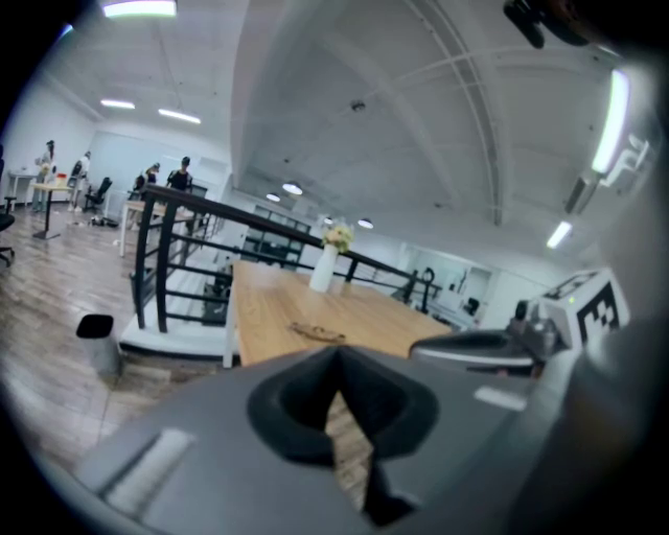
Query: Distance of the spot at (268, 251) from the lens in m? Round it.
Result: 6.6
Query: Distance of the spot at (448, 148) from the lens in m? Round it.
Result: 2.2
Query: Distance of the spot at (424, 245) from the lens in m? Round it.
Result: 5.0
Query: Distance of the spot at (302, 162) from the lens in m? Round it.
Result: 4.2
